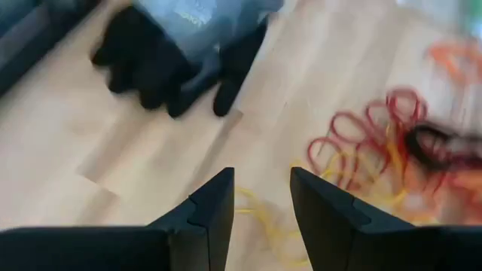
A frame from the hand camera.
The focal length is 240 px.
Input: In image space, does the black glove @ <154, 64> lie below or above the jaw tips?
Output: The black glove @ <154, 64> appears above the jaw tips in the image.
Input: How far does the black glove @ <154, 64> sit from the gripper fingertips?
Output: The distance from the fingertips to the black glove @ <154, 64> is 16.0 centimeters.
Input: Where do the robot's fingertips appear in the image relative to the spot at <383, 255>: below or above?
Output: The robot's fingertips appear above the spot at <383, 255> in the image.
